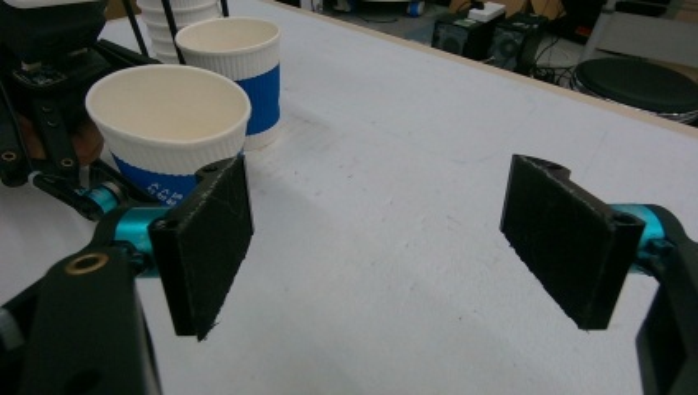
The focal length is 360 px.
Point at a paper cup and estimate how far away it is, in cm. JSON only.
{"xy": [168, 111], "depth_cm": 20.8}
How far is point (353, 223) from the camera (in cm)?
25.4
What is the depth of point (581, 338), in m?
0.194
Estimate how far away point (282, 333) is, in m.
0.193
